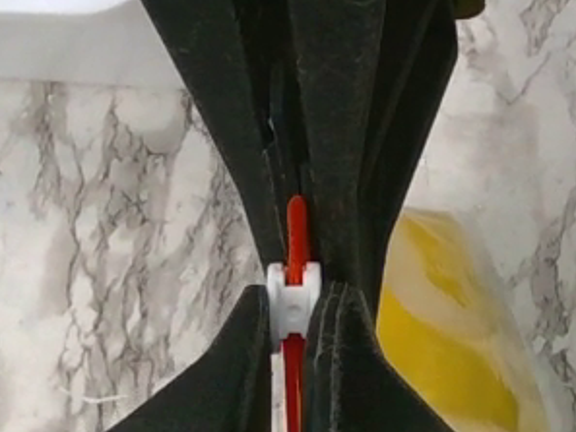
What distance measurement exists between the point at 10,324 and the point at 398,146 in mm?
366

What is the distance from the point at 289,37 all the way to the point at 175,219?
13.51 inches

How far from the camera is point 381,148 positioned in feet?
0.56

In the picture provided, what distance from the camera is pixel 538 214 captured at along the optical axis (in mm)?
431

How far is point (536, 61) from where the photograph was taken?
0.46 m

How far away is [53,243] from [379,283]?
0.36 m

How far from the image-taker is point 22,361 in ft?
1.56

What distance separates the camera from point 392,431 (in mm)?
85

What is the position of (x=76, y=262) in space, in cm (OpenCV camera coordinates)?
(-11.9, 2.6, 48.8)

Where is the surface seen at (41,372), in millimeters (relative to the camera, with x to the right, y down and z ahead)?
(-134, 86, 471)

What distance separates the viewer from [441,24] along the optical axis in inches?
6.89

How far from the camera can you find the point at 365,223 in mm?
159

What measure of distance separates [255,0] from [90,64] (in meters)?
0.35

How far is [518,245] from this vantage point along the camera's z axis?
0.43 meters

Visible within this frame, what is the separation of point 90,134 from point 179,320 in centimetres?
13.2

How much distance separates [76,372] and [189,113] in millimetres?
160

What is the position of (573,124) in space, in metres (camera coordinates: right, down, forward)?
(0.153, -0.049, 0.441)

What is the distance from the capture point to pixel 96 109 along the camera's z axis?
0.52m
